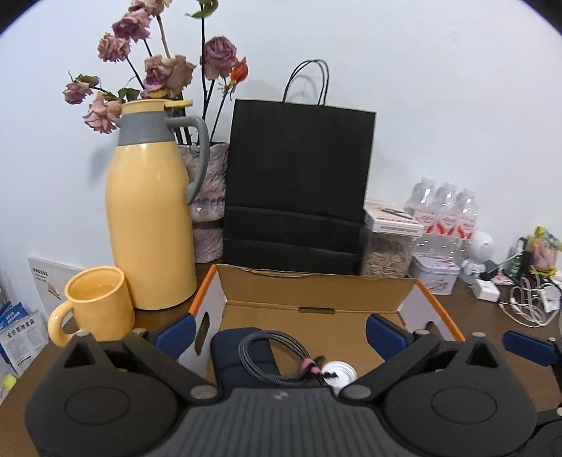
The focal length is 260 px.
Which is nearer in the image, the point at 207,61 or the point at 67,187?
the point at 207,61

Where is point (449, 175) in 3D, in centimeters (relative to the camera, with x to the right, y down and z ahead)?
(39.7, -18.6, 50.4)

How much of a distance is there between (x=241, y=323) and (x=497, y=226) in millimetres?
699

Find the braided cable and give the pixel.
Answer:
(270, 355)

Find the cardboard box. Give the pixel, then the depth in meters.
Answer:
(309,292), 0.397 meters

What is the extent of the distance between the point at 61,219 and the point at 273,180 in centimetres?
74.0

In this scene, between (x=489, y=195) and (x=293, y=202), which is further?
(x=489, y=195)

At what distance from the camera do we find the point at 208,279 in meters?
0.34

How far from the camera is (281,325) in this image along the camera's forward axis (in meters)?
0.37

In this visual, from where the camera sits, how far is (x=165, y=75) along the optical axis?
0.952 ft

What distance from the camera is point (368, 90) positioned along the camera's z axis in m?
0.45

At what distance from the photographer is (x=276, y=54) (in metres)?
0.43

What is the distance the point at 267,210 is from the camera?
472mm

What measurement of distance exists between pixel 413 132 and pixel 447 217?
204 mm

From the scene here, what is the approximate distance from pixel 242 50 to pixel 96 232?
25.20 inches

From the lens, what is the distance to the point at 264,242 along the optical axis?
1.616 feet

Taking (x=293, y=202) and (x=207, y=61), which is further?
(x=293, y=202)

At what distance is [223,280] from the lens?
0.39 metres

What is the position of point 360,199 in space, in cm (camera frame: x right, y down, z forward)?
(13.8, -9.6, 43.6)
